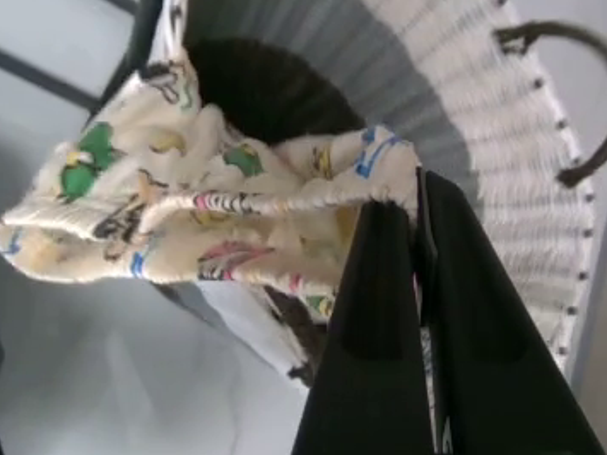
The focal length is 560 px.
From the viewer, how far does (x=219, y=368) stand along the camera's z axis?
0.79 m

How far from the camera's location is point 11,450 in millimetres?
712

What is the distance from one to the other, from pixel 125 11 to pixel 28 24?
11.9cm

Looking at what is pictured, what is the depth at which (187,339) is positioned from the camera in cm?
77.9

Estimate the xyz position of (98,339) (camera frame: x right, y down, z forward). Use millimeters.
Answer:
(-259, 142, 742)

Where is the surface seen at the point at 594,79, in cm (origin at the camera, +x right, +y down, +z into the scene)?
(60.4, -30.8, 108.0)

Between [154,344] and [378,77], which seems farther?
[154,344]

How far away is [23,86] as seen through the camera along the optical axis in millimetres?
716

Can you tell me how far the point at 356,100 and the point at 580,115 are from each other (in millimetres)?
644

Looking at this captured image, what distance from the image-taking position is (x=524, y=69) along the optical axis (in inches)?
17.42

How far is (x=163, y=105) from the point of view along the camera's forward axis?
0.949ft

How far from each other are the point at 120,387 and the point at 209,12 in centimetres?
48.1

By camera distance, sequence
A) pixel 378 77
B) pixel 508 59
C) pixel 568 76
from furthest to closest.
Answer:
pixel 568 76 → pixel 378 77 → pixel 508 59

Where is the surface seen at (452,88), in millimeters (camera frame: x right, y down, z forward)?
(148, -139, 535)

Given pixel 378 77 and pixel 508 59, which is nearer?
pixel 508 59

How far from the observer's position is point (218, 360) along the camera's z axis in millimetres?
794

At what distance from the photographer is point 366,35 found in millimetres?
572

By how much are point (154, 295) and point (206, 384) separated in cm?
14.2

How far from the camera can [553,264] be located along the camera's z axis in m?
0.48

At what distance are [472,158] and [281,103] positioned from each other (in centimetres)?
26.3

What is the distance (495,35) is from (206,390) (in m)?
0.59

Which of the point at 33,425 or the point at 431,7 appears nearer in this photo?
the point at 431,7

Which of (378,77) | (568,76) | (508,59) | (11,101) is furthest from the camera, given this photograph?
(568,76)
